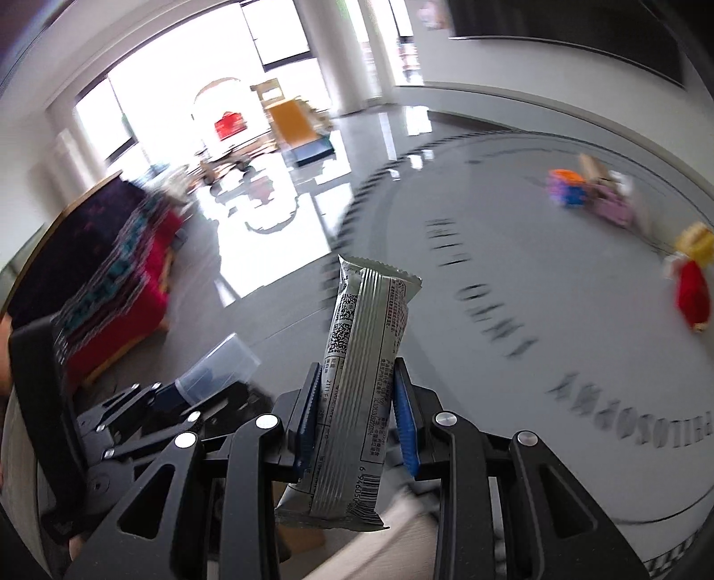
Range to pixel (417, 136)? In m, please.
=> About 1.754m
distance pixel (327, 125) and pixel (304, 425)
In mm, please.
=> About 3154mm
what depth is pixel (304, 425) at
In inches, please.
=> About 3.0in
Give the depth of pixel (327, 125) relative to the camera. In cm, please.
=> About 253.0cm
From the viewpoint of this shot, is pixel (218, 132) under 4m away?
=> Yes
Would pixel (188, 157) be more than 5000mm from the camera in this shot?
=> No
